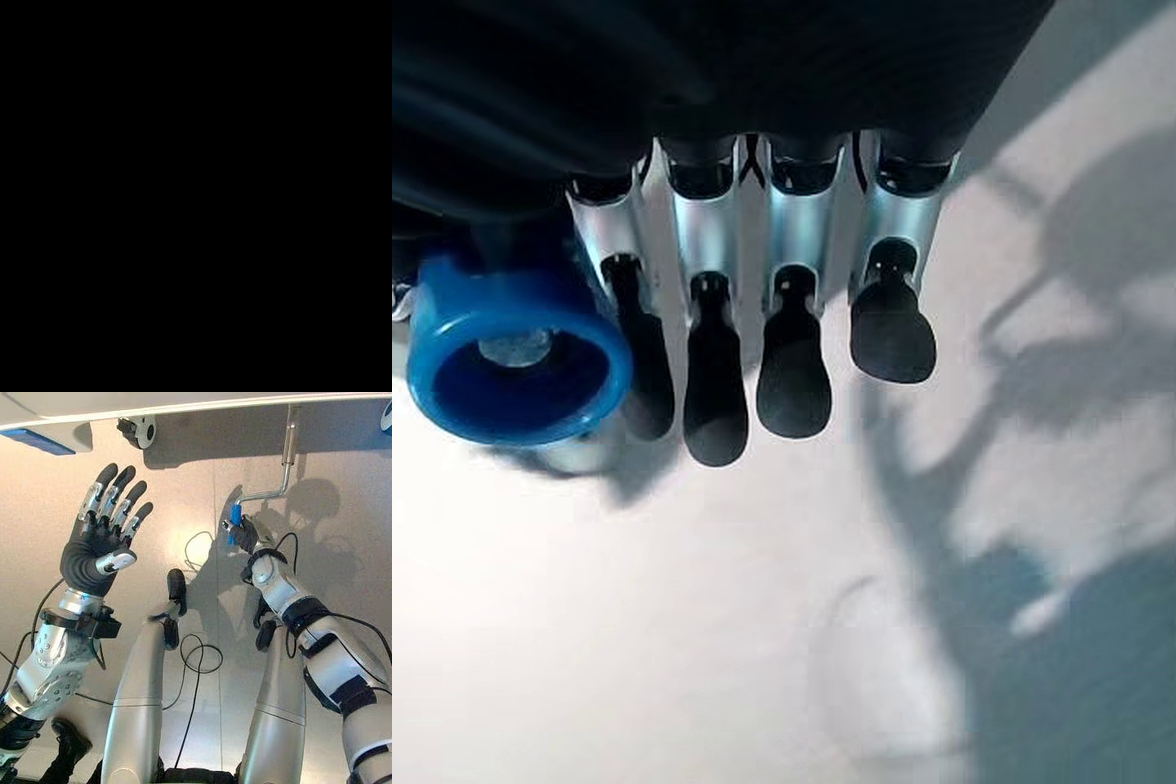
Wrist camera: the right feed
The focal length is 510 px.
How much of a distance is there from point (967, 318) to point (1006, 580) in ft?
0.481

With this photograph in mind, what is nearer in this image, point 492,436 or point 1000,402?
point 492,436

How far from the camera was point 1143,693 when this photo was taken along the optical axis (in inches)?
9.08

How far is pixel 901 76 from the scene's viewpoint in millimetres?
66

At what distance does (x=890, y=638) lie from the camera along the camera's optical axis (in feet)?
0.926

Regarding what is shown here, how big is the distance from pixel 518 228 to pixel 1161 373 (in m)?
0.294

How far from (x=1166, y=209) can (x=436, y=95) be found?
0.342 m

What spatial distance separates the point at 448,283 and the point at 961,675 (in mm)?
285

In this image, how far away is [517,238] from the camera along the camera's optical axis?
2.69 inches

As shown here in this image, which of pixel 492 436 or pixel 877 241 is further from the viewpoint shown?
pixel 877 241

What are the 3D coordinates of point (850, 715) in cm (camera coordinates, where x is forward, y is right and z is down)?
(28.0, 3.6, 17.7)

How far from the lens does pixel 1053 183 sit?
0.319 meters

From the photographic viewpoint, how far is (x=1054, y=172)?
1.053 ft

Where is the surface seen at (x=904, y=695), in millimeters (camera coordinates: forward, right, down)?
(271, 63, 160)

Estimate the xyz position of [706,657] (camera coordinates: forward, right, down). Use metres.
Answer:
(0.328, -0.051, 0.175)

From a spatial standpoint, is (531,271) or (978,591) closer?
(531,271)

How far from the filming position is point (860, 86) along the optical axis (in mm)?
66

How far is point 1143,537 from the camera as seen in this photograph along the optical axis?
248mm

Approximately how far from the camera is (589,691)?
363 millimetres

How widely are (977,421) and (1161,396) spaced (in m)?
0.080

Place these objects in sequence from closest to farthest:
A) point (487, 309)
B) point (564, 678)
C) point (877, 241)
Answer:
point (487, 309) → point (877, 241) → point (564, 678)

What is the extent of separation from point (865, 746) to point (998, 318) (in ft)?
0.810

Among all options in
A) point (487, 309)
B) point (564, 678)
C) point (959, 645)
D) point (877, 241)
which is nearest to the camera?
point (487, 309)
